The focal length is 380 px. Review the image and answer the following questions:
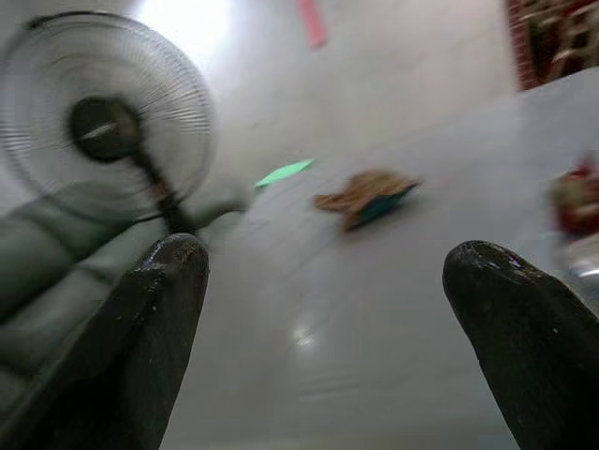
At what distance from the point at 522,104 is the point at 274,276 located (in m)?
0.694

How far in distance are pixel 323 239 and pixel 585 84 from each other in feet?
2.194

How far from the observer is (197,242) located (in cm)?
10.3

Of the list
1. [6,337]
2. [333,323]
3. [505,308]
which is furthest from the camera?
[6,337]

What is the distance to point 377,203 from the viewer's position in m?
0.511

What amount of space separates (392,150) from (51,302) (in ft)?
2.781

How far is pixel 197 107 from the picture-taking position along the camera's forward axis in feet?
2.684

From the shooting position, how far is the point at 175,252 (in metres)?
0.088

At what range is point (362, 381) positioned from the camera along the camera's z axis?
0.276 metres

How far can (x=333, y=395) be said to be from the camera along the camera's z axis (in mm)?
275

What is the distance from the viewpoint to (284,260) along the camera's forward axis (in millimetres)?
525

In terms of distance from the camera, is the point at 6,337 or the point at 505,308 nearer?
the point at 505,308

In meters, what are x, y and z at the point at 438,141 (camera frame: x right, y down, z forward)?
(0.290, -0.183, 0.805)

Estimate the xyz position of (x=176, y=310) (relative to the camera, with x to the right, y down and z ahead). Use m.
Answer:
(-0.026, 0.017, 0.078)

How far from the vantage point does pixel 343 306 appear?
367 millimetres

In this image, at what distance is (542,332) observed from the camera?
6.6 cm

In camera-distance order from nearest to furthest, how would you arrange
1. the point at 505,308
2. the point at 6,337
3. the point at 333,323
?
the point at 505,308, the point at 333,323, the point at 6,337

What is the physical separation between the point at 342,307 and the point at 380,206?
0.195m

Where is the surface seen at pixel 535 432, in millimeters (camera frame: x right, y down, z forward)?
(43, 38, 70)

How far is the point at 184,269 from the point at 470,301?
67mm

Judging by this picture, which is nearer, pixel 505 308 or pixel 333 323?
pixel 505 308

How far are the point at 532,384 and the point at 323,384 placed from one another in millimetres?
239
